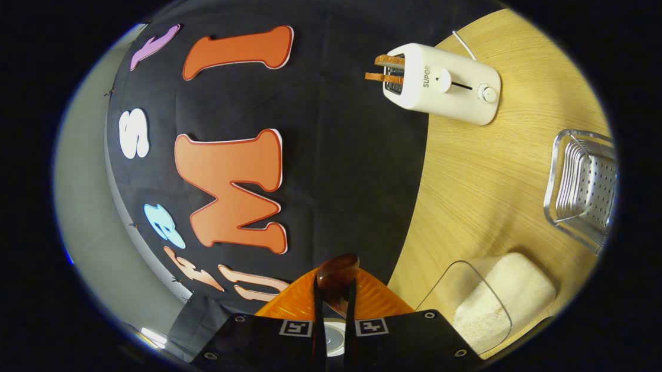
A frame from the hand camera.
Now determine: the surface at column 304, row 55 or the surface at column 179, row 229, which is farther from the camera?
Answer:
surface at column 179, row 229
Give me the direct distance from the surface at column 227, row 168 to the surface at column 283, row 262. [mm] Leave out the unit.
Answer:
355
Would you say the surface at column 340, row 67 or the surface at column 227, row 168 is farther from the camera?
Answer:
surface at column 227, row 168
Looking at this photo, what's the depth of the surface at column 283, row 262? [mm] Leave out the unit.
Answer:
535
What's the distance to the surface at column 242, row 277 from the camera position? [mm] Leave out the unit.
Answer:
566
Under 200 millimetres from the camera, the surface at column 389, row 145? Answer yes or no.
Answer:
No
